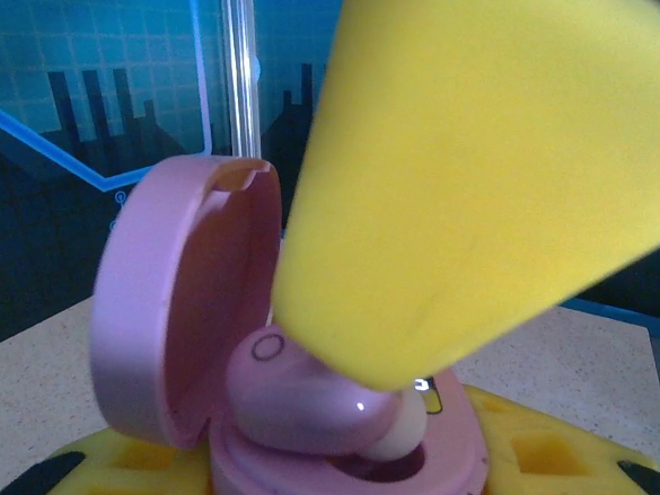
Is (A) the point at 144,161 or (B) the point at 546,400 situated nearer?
(B) the point at 546,400

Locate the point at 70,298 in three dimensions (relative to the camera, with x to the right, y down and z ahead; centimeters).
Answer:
(-35.2, 6.9, 60.1)

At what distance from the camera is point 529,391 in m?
0.457

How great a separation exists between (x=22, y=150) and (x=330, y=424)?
0.601 m

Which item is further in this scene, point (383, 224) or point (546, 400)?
point (546, 400)

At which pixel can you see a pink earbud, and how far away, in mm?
(309, 404), 51 mm

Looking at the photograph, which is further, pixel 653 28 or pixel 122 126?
pixel 122 126

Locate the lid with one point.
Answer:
[178, 312]

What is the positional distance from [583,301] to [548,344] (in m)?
0.156

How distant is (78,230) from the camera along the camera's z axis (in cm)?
59.4

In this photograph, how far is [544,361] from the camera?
0.503 meters

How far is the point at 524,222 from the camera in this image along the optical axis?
1.26 inches

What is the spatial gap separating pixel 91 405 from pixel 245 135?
0.520 m

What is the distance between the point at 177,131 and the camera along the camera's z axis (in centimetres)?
70.4

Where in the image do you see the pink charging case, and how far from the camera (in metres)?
(342, 492), 0.047 metres

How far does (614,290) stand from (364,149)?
0.711 metres

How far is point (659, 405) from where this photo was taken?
439mm

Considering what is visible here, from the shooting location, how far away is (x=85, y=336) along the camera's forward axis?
54.3 cm

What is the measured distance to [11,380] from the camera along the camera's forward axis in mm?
473

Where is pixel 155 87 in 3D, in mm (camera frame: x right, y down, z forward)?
(-257, -236, 651)
